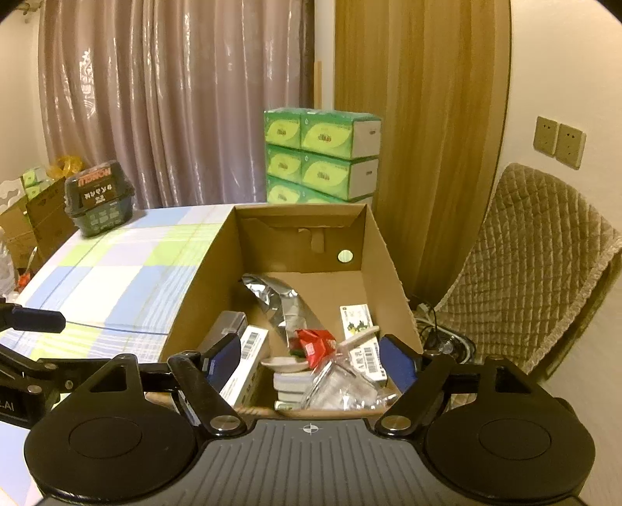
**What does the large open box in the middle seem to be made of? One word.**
cardboard

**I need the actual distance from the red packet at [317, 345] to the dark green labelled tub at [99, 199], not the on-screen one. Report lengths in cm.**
about 68.1 cm

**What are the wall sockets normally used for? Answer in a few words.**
plugging in electrical devices

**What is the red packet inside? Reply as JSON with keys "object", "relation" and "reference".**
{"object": "red packet", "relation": "in", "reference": "open cardboard box"}

